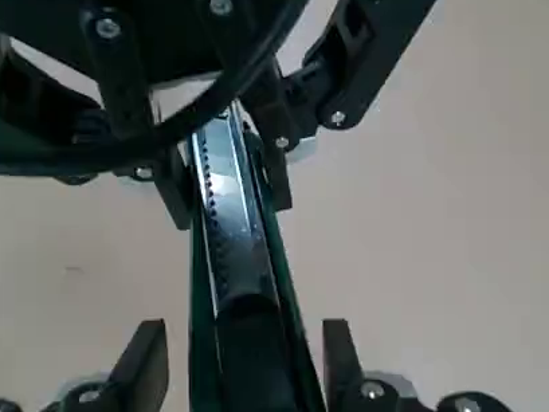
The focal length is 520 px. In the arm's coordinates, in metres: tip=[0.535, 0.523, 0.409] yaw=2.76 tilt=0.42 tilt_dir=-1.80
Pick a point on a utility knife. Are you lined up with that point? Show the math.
Utility knife: at (242, 282)
Going straight down, the gripper lands at: (245, 338)
Gap right in the picture: about 0.002 m
Gap up in the picture: about 0.015 m
Picture right, in the arm's axes = (cos(yaw), sin(yaw)) = (cos(2.76), sin(2.76)) = (-0.928, 0.372)
Picture up, in the arm's axes = (-sin(yaw), cos(yaw)) = (-0.372, -0.928)
Move = gap right * picture right + gap up * picture up = 0.002 * (-0.928, 0.372) + 0.015 * (-0.372, -0.928) = (-0.007, -0.013) m
Goal = tip + move = (0.535, 0.523) + (-0.007, -0.013) = (0.528, 0.510) m
Length of the move = sqrt((-0.007)^2 + (-0.013)^2) = 0.015 m
Lined up (within 0.02 m)? 0.015 < 0.02, so yes
